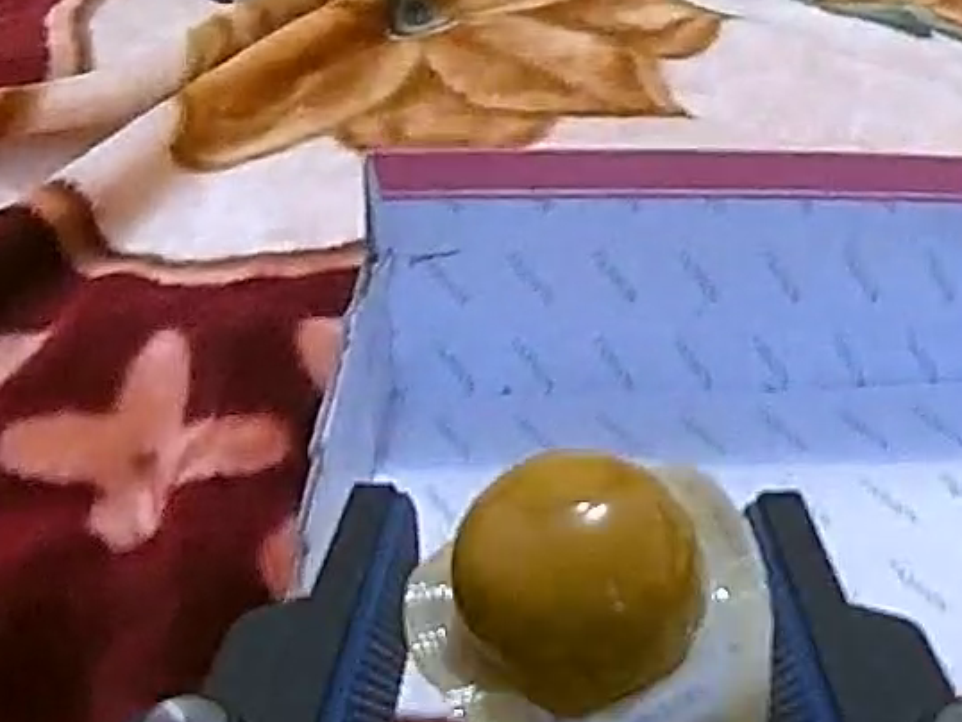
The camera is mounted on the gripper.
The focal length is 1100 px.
Tell me if the brown-yellow egg @ (576, 560) would slide into a 4.6 cm opening without touching the sides. (yes/no) yes
Compute the depth of the brown-yellow egg @ (576, 560) in camera coordinates. Use centimetres. No need to be exact. Reply in plain English. The brown-yellow egg @ (576, 560) is at a depth of 10 cm.
